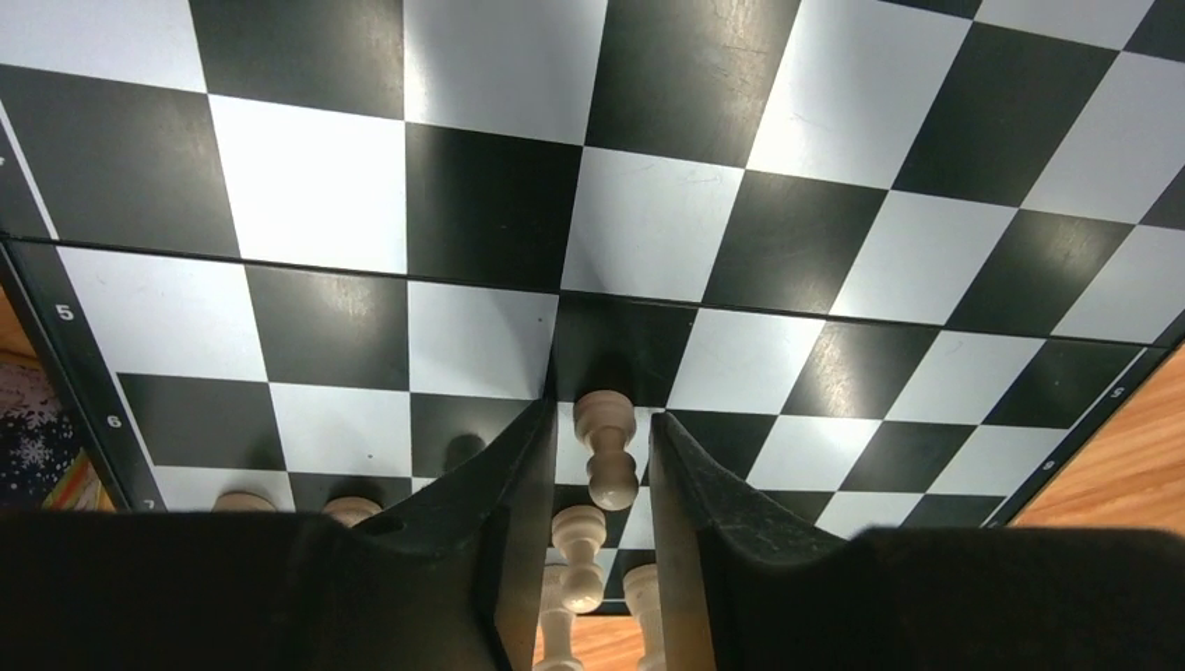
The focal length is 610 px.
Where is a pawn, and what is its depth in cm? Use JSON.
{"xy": [602, 413], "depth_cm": 14.5}
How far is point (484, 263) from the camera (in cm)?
12.4
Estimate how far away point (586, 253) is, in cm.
12.4
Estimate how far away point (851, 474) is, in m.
0.182
